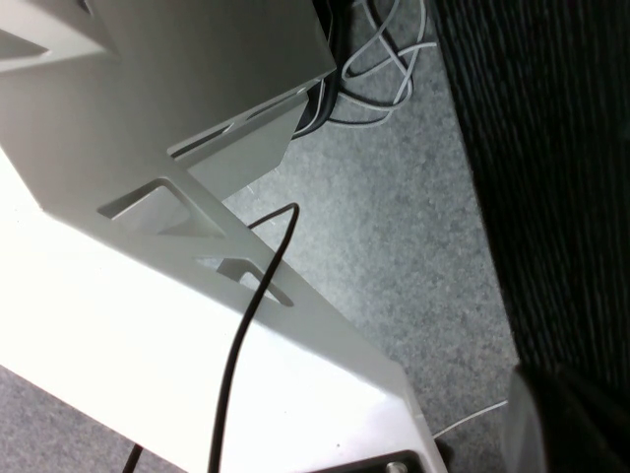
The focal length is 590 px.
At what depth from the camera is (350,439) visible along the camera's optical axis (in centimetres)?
26.9

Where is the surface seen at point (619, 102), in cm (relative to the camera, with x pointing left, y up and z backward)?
(-11.2, 5.0, -21.5)

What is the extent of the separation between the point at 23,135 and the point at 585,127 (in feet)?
0.84

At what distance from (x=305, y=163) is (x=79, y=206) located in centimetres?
67.8

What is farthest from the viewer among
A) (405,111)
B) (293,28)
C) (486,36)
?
(405,111)

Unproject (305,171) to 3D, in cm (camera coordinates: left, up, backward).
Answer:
(0.3, 11.8, -98.2)

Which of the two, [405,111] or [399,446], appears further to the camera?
[405,111]

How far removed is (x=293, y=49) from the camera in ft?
2.09

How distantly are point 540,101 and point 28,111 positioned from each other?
24.4 centimetres

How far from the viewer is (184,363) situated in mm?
288

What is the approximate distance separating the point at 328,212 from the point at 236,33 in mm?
511

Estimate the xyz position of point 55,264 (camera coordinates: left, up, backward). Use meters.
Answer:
(0.123, -0.010, -0.293)

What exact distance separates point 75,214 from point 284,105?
17.43 inches

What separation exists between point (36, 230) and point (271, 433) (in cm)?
14.9

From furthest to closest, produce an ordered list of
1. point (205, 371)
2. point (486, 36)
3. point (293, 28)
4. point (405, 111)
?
point (405, 111) > point (293, 28) > point (205, 371) > point (486, 36)

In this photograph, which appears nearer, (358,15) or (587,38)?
(587,38)

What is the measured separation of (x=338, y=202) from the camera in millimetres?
995

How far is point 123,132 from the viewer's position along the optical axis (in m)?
0.37

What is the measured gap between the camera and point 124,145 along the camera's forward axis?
37.0cm

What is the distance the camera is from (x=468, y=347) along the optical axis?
1.07 meters

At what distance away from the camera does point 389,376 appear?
27.5cm

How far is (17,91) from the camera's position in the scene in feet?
0.99

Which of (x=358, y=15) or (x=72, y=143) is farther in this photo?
(x=358, y=15)
